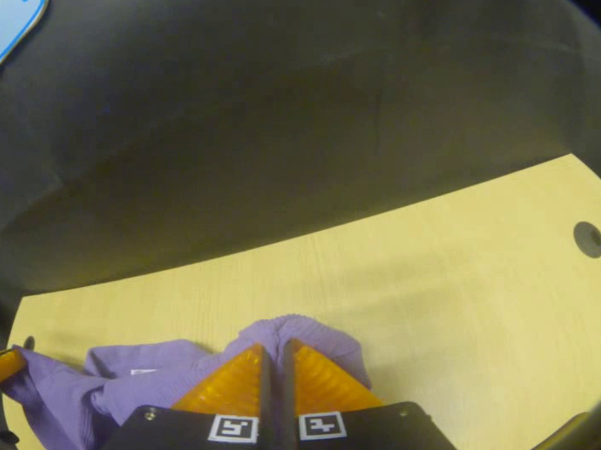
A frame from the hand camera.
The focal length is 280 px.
From this vantage point, how far off is the spot at pixel <154, 106>? Answer in cm. Digits only.
Answer:
17.4
From this vantage point, how far off is the spot at pixel <377, 407>? Answer in cm. Digits only.
Answer:
6.8
From this vantage point, how far off is the spot at pixel <371, 93>? Answer in cm. Digits only.
Answer:
19.3
From this vantage point, how far off is the spot at pixel <74, 261>? Answer in cm. Digits only.
Answer:
30.9
From this vantage point, how far off is the spot at pixel <209, 351>? Answer in cm. Digits only.
Answer:
23.4
